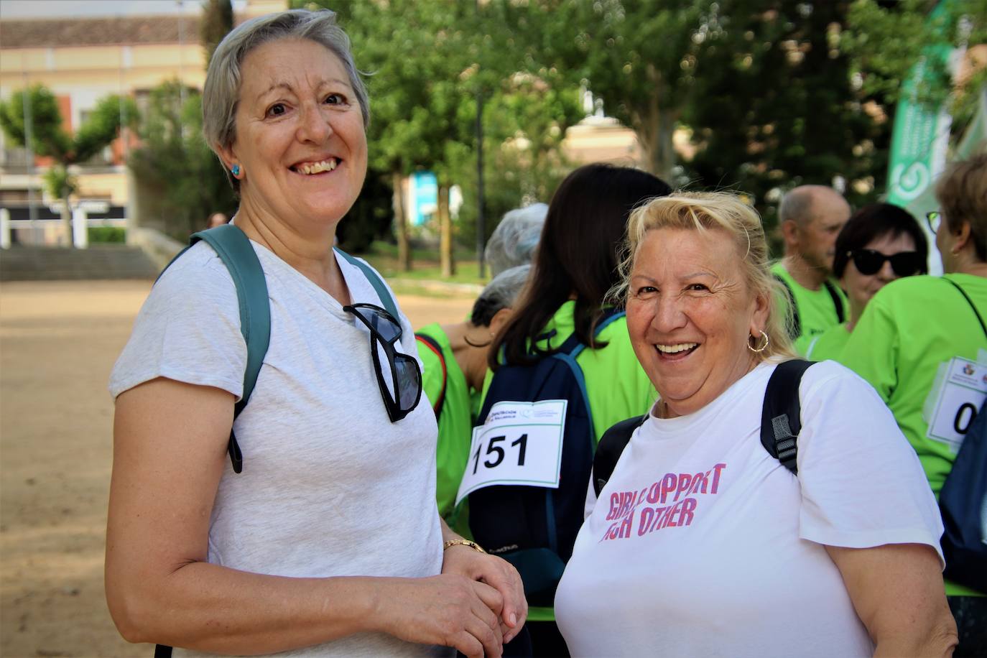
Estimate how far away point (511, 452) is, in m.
2.678
